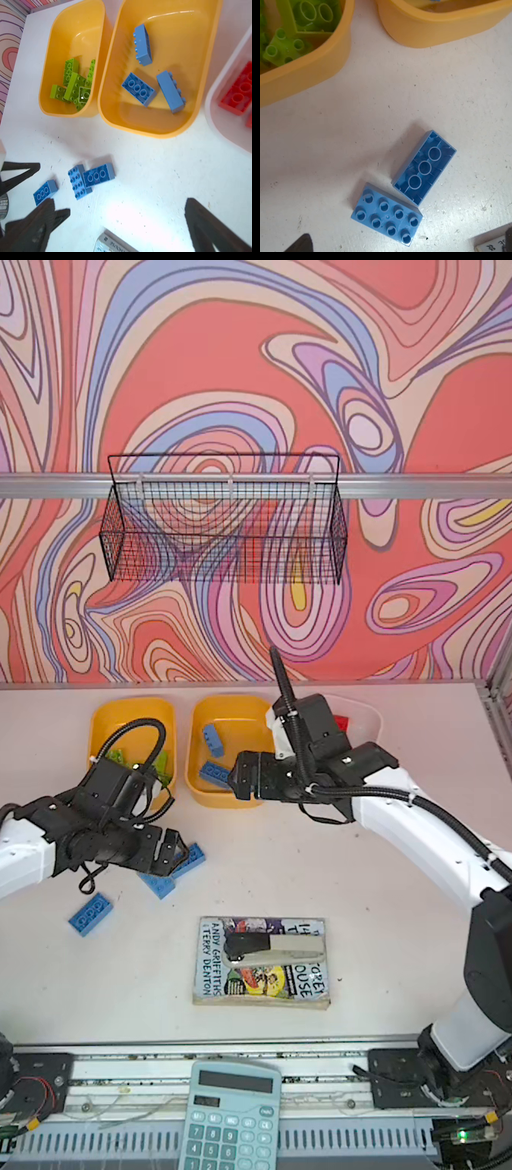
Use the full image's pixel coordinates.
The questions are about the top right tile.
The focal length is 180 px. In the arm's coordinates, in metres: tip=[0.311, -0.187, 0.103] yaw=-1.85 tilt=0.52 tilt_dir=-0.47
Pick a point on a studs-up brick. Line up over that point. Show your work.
Studs-up brick: at (386, 221)
Going straight down, the gripper lands at: (385, 207)
Error right in the picture ≈ 0.002 m
Error up in the picture ≈ -0.015 m
Picture right, in the arm's axes = (cos(yaw), sin(yaw)) = (cos(-1.85), sin(-1.85)) = (-0.276, -0.961)
Picture up, in the arm's axes = (-sin(yaw), cos(yaw)) = (0.961, -0.276)
Move = error right · picture right + error up · picture up = 0.002 · (-0.276, -0.961) + (-0.015) · (0.961, -0.276) = (-0.015, 0.002) m
Goal = tip + move = (0.311, -0.187) + (-0.015, 0.002) = (0.296, -0.185) m
Distance to move = √((-0.015)² + 0.002²) = 0.015 m
Lined up to begin with (within 0.02 m)? 0.015 < 0.02, so yes
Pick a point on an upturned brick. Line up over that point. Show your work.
Upturned brick: at (424, 168)
Going straight down, the gripper lands at: (385, 207)
Error right in the picture ≈ 0.039 m
Error up in the picture ≈ 0.033 m
Picture right, in the arm's axes = (cos(yaw), sin(yaw)) = (cos(-1.85), sin(-1.85)) = (-0.276, -0.961)
Picture up, in the arm's axes = (-sin(yaw), cos(yaw)) = (0.961, -0.276)
Move = error right · picture right + error up · picture up = 0.039 · (-0.276, -0.961) + 0.033 · (0.961, -0.276) = (0.021, -0.047) m
Goal = tip + move = (0.311, -0.187) + (0.021, -0.047) = (0.332, -0.234) m
Distance to move = √(0.021² + (-0.047)²) = 0.051 m
Lined up to begin with (within 0.02 m)? 0.051 ≥ 0.02, so no
